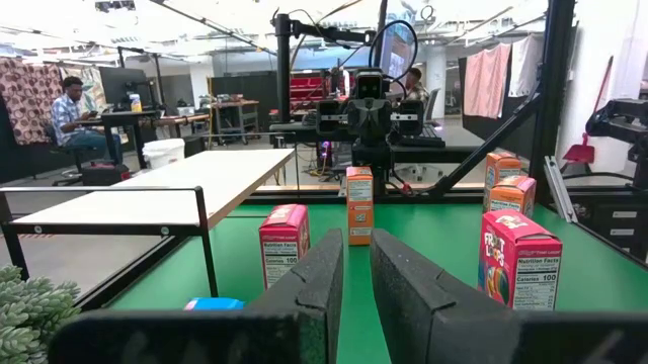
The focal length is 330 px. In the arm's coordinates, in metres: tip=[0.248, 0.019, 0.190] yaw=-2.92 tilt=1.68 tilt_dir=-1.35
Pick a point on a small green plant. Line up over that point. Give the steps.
Small green plant: at (36, 302)
Spot straight below the gripper: below the image
Gap right in the image: about -0.239 m
Gap up in the image: about 0.118 m
Image right, in the arm's axes = (cos(yaw), sin(yaw)) = (cos(-2.92), sin(-2.92)) = (-0.976, -0.220)
Image up, in the arm's axes = (-sin(yaw), cos(yaw)) = (0.220, -0.976)
Move = gap right * image right + gap up * image up = -0.239 * (-0.976, -0.220) + 0.118 * (0.220, -0.976) = (0.259, -0.063) m
Goal = tip + move = (0.248, 0.019) + (0.259, -0.063) = (0.507, -0.044) m
Length of the move = sqrt(0.259^2 + (-0.063)^2) = 0.267 m
Lined up before moving (within 0.02 m)? 0.267 >= 0.02, so no
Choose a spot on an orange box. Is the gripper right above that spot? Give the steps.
Orange box: at (358, 173)
Spot straight below the gripper: below the image
Gap right in the image: about 0.037 m
Gap up in the image: about 0.430 m
Image right, in the arm's axes = (cos(yaw), sin(yaw)) = (cos(-2.92), sin(-2.92)) = (-0.976, -0.220)
Image up, in the arm's axes = (-sin(yaw), cos(yaw)) = (0.220, -0.976)
Move = gap right * image right + gap up * image up = 0.037 * (-0.976, -0.220) + 0.430 * (0.220, -0.976) = (0.058, -0.428) m
Goal = tip + move = (0.248, 0.019) + (0.058, -0.428) = (0.306, -0.409) m
Length of the move = sqrt(0.058^2 + (-0.428)^2) = 0.432 m
Lined up (within 0.02 m)? 0.432 >= 0.02, so no
